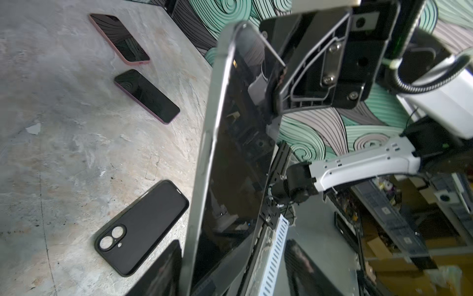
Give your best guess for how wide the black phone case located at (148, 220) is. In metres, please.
0.076
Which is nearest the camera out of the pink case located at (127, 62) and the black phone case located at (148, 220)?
black phone case
